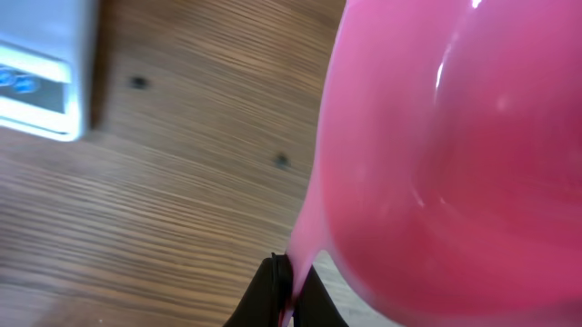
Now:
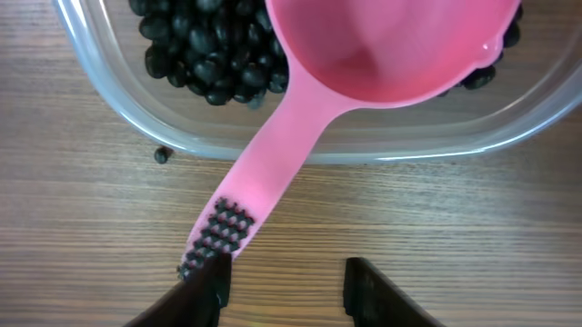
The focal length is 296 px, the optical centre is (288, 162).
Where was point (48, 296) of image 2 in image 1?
[82, 261]
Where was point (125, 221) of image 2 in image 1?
[213, 205]
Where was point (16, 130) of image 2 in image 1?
[176, 108]
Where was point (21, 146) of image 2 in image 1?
[169, 121]
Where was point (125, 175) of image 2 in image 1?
[238, 168]
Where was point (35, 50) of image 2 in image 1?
[235, 61]
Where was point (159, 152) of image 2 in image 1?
[279, 158]
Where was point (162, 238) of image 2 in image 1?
[234, 227]
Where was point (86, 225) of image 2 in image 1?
[175, 200]
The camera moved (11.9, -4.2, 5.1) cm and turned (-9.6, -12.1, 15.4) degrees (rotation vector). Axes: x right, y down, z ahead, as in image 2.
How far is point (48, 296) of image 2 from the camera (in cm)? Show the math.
Match in image 1: (82, 261)
Lens distortion: small
Corrected for the turn = (82, 261) rotated by (9.6, 12.1, -15.4) degrees = (192, 237)
Shift in x = 192 - 48 = 144 px
Pixels from centre = 192 - 288 = -96 px
Depth = (focal length * move right - pixels from centre * move ahead) / shift = (296 * 11.9 - (-96) * 5.1) / 144 = (3522.4 - (-489.6)) / 144 = 4012 / 144 = 27.9 cm
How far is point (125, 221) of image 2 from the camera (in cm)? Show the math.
Match in image 1: (213, 205)
Lens distortion: small
Corrected for the turn = (213, 205) rotated by (9.6, 12.1, -15.4) degrees = (284, 164)
Shift in x = 284 - 125 = 159 px
Pixels from centre = 284 - 288 = -4 px
Depth = (focal length * move right - pixels from centre * move ahead) / shift = (296 * 11.9 - (-4) * 5.1) / 159 = (3522.4 - (-20.4)) / 159 = 3542.8 / 159 = 22.3 cm
